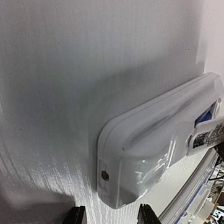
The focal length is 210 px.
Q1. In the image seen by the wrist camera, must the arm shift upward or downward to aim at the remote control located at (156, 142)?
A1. Up in the wrist-cam view.

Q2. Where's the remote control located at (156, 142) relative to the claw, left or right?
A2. Right, no doubt.

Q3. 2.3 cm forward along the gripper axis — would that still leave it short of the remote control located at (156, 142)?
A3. no

